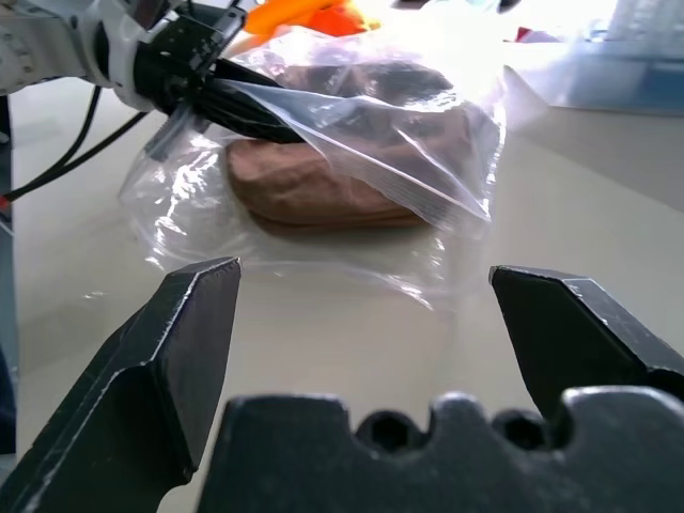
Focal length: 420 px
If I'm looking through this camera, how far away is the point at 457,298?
around 22.2 cm
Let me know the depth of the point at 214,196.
around 31.2 cm
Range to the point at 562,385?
around 7.6 cm
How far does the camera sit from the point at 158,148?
around 25.5 cm
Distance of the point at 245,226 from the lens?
around 28.5 cm
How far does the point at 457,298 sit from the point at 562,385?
around 14.8 cm
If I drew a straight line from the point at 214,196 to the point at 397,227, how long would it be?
around 14.0 cm
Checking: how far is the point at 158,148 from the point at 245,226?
around 7.1 cm
